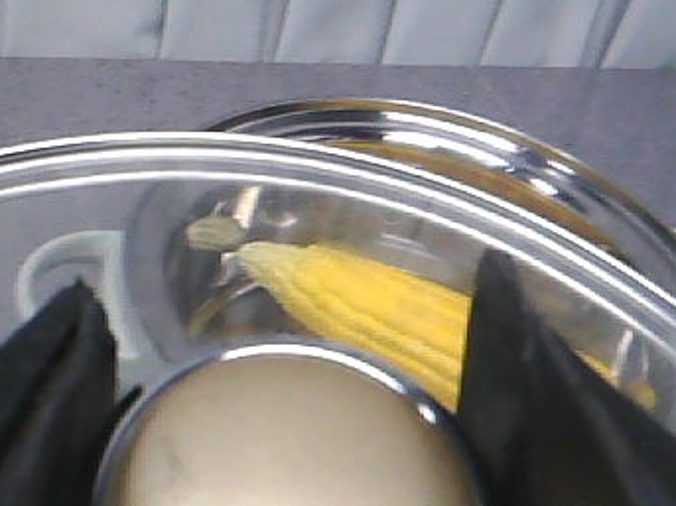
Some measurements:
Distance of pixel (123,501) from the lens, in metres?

0.096

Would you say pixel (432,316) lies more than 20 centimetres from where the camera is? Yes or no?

yes

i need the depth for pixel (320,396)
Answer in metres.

0.106

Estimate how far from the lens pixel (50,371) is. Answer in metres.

0.098

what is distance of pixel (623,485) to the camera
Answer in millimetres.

85

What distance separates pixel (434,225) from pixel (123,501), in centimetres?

12.2

